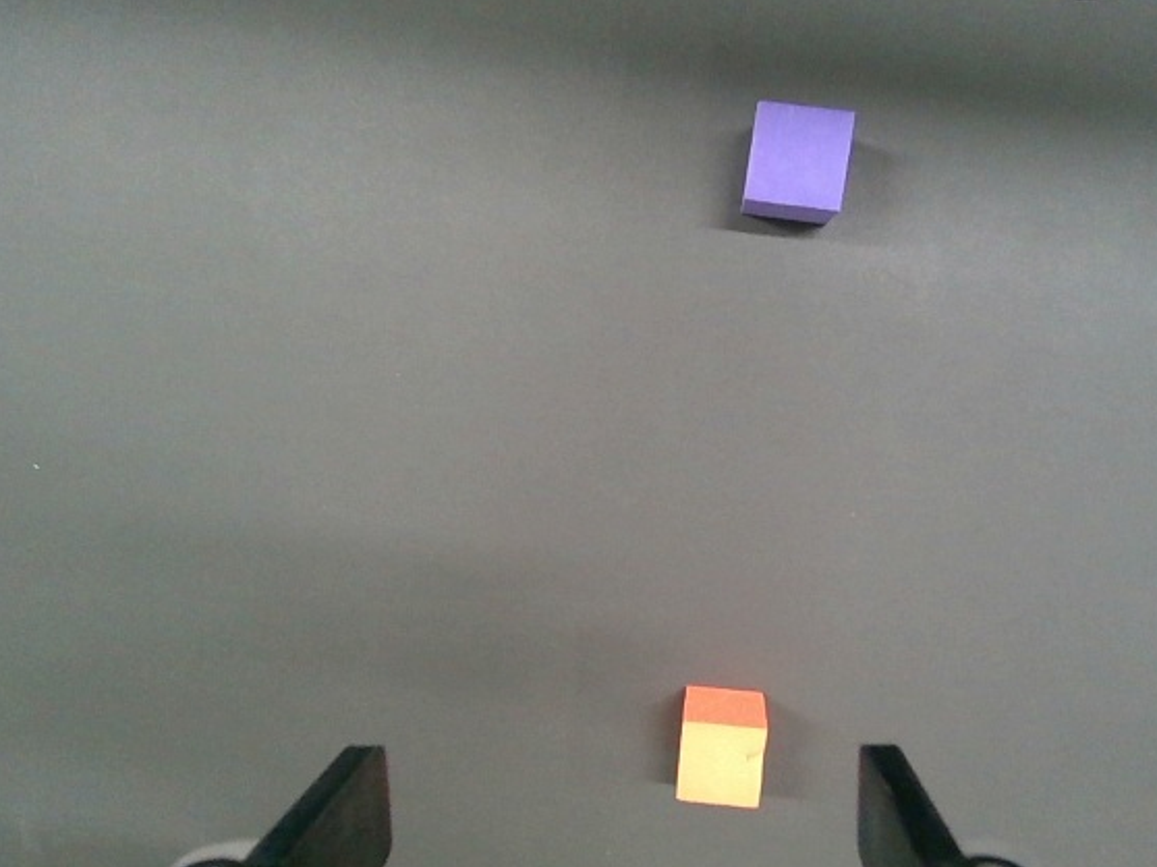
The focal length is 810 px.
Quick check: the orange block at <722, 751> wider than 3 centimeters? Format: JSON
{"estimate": true}
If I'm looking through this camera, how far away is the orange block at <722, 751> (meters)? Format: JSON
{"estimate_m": 0.572}
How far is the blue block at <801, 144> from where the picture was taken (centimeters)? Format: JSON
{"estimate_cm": 50.1}
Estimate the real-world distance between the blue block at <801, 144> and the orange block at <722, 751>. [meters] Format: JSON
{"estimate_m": 0.412}
